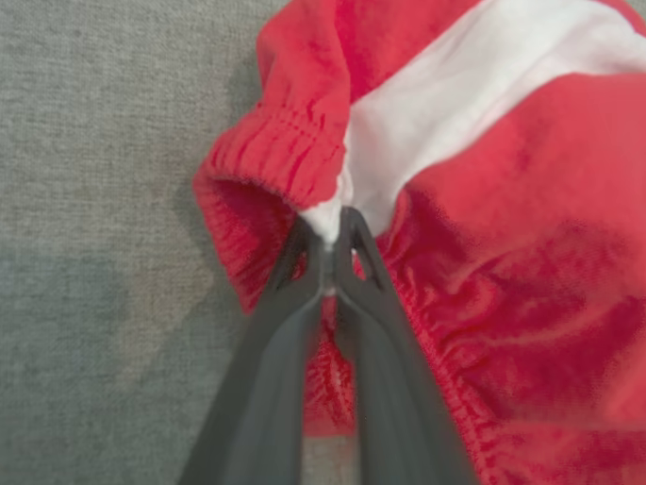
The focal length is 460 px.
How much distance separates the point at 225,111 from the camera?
0.12 m

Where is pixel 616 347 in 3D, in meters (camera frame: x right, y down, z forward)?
(0.056, 0.020, 0.089)

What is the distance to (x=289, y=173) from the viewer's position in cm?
9.1

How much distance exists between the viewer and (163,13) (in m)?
0.12

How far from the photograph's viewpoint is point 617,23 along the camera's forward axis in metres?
0.12

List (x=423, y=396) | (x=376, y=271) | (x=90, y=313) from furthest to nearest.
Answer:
(x=90, y=313)
(x=376, y=271)
(x=423, y=396)

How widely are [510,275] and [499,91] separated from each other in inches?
1.53

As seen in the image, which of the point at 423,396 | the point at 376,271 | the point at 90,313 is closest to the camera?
the point at 423,396

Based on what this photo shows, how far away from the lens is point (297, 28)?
0.10 metres

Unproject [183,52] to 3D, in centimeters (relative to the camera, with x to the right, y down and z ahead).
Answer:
(-3.8, -5.2, 12.0)

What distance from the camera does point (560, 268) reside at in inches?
3.59

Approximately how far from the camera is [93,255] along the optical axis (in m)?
0.11

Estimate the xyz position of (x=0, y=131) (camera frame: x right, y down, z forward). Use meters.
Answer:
(-0.075, -0.025, 0.102)

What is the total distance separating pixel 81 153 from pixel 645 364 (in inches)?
5.08

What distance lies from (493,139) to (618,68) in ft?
0.18

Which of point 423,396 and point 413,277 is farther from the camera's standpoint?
point 413,277

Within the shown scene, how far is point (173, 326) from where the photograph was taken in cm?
11.6

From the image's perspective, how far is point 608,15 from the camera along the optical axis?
11.7 centimetres

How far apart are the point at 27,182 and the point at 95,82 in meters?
0.03

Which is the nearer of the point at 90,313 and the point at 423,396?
the point at 423,396

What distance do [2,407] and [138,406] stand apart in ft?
0.09

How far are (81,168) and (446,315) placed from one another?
9.2cm
